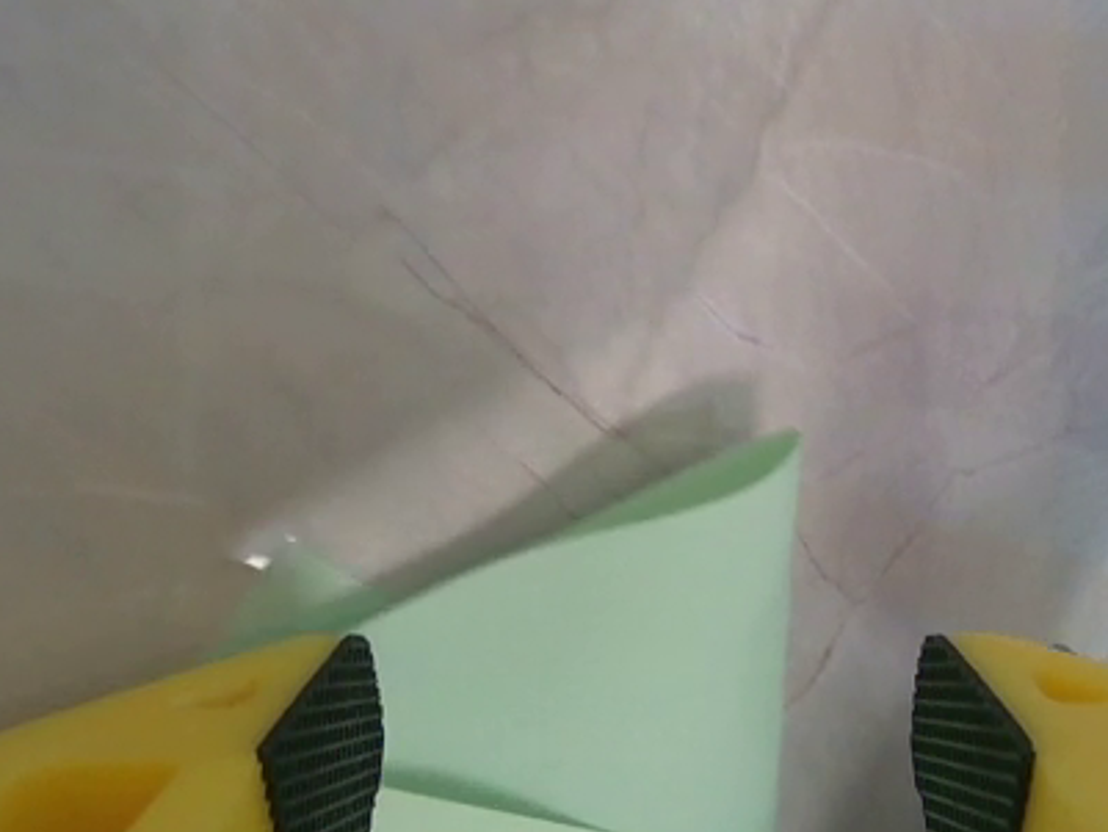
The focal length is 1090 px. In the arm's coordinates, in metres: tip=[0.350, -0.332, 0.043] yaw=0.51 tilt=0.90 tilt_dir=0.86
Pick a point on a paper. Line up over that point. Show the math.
Paper: at (592, 675)
Where the gripper would land: (460, 608)
Error right in the image ≈ 0.019 m
Error up in the image ≈ -0.016 m
Image right, in the arm's axes = (cos(yaw), sin(yaw)) = (cos(0.51), sin(0.51)) = (0.873, 0.488)
Image up, in the arm's axes = (-sin(yaw), cos(yaw)) = (-0.488, 0.873)
Move = error right × image right + error up × image up = 0.019 × (0.873, 0.488) + (-0.016) × (-0.488, 0.873) = (0.024, -0.005) m
New position = tip + move = (0.350, -0.332) + (0.024, -0.005) = (0.374, -0.337) m
Length of the move = √(0.024² + (-0.005)²) = 0.025 m
Lined up before the move (within 0.02 m)? 0.025 ≥ 0.02, so no
